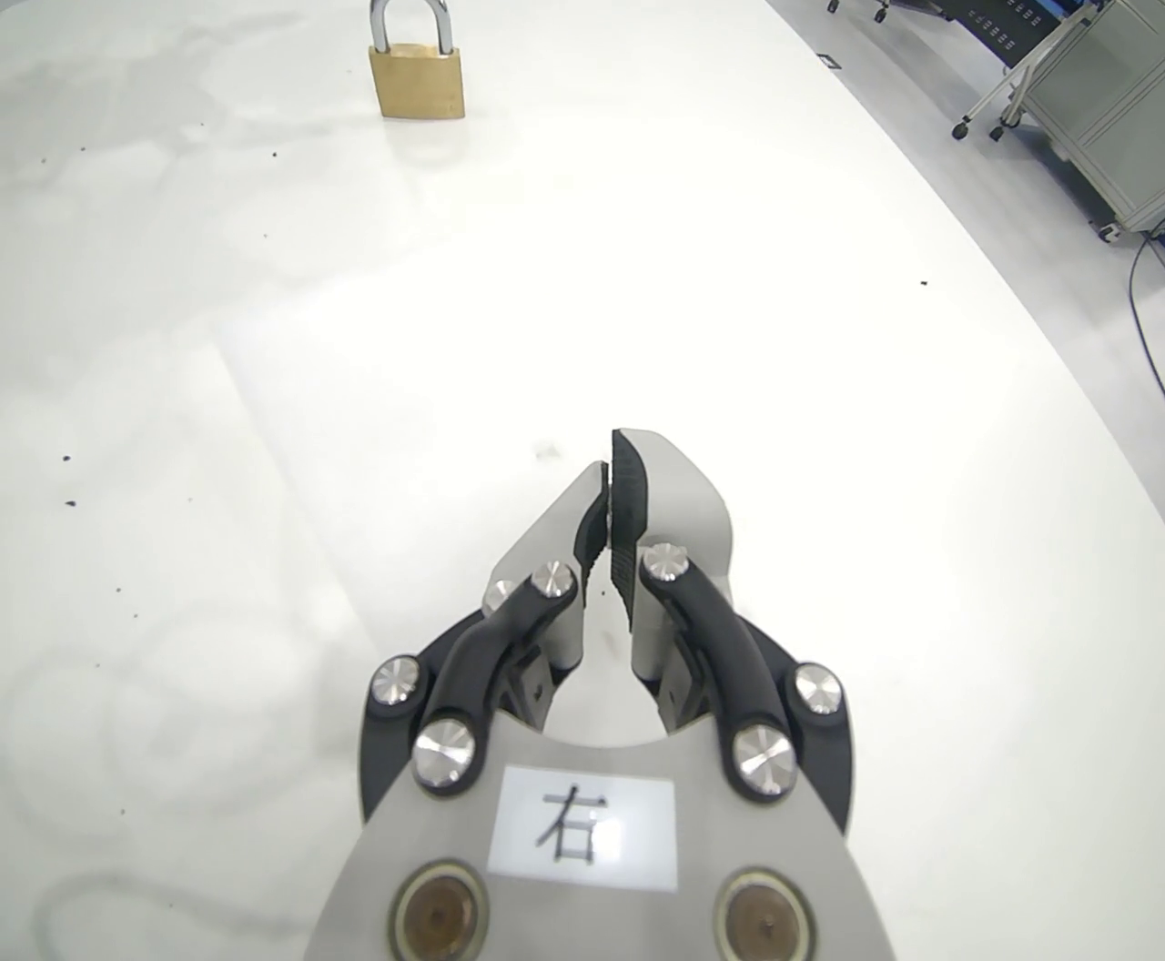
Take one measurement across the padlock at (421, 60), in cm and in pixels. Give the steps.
Real span ≈ 4.6 cm
Opposite edges: (369, 60), (460, 60)
Span in pixels = 460 − 369 = 91 px
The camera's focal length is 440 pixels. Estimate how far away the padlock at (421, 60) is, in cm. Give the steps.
Distance = focal length × real span ÷ span in pixels = 440 × 4.6 ÷ 91 = 22.2 cm
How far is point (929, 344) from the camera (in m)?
0.236
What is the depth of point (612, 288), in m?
0.214
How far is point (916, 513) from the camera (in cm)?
19.7
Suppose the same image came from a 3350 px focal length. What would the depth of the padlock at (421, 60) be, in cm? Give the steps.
Distance = focal length × real span ÷ span in pixels = 3350 × 4.6 ÷ 91 = 169.3 cm
